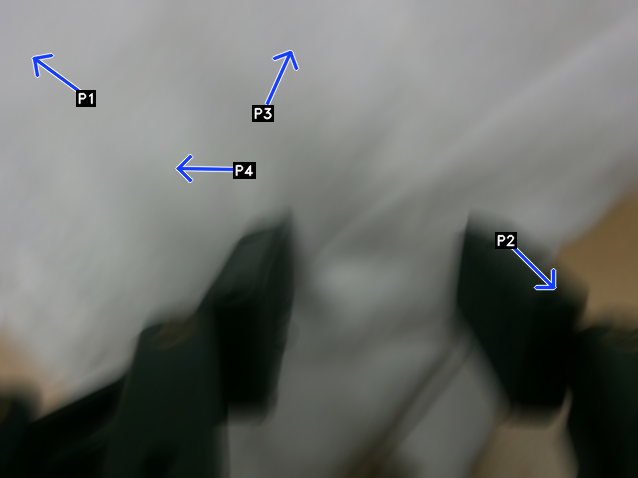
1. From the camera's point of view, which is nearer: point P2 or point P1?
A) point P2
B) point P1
A
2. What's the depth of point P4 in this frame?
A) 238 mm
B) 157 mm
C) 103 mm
B
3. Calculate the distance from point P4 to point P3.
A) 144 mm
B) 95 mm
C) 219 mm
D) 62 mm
D
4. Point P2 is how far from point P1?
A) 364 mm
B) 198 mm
B
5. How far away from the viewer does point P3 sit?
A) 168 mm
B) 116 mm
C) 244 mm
A
